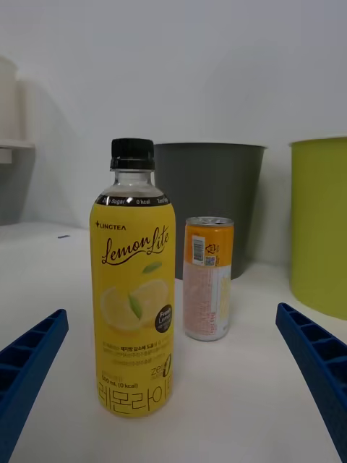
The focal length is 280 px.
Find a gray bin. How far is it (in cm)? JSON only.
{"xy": [205, 195], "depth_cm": 44.2}
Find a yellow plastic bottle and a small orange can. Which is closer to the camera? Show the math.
Yellow plastic bottle: at (133, 289), depth ~ 19.0 cm
Small orange can: at (207, 278), depth ~ 29.6 cm
Compare the depths: 19.0 < 29.6
Closer: yellow plastic bottle
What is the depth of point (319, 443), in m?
0.201
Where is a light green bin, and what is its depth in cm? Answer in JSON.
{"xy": [322, 223], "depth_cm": 36.2}
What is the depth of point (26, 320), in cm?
35.4
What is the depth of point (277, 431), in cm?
20.9
